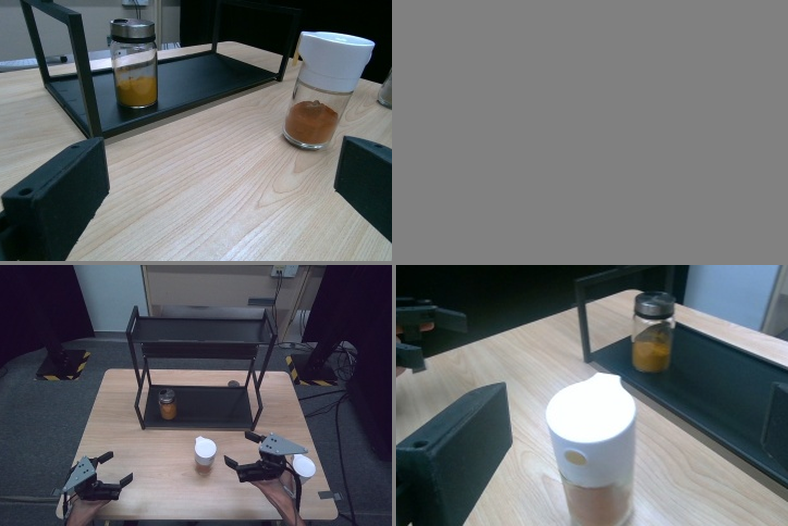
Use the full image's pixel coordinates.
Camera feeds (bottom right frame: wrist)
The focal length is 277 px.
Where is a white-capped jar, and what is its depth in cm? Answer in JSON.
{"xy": [592, 455], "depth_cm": 20.1}
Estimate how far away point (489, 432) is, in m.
0.080
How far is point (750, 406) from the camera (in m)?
0.379
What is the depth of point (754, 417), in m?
0.361
